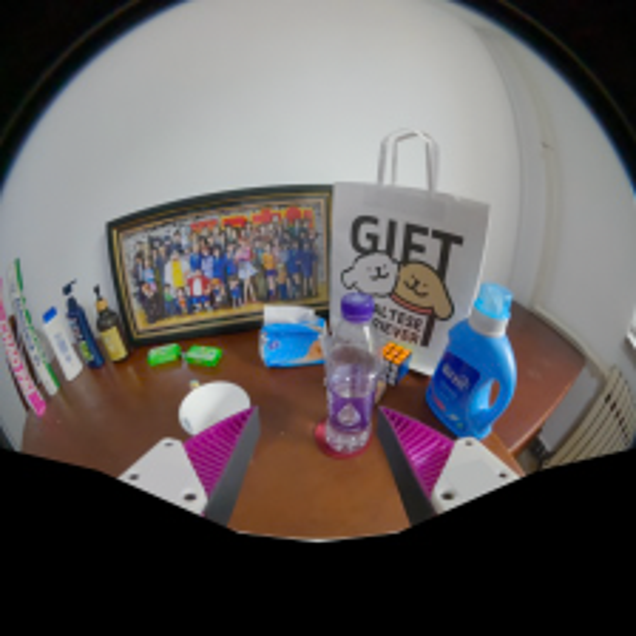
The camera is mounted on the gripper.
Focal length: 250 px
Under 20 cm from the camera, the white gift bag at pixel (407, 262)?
no

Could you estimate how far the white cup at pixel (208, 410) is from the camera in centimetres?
It's roughly 29.4 cm from the lens.

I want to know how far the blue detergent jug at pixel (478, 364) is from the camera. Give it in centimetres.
It's 28.2 cm away.

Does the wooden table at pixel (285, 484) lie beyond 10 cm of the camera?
yes

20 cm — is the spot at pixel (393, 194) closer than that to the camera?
no

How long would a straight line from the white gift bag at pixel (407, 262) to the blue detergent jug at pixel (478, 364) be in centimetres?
21.2 cm or so.

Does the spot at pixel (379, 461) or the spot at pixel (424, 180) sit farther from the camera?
The spot at pixel (424, 180) is further.

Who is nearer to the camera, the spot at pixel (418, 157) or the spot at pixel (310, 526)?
It's the spot at pixel (310, 526).

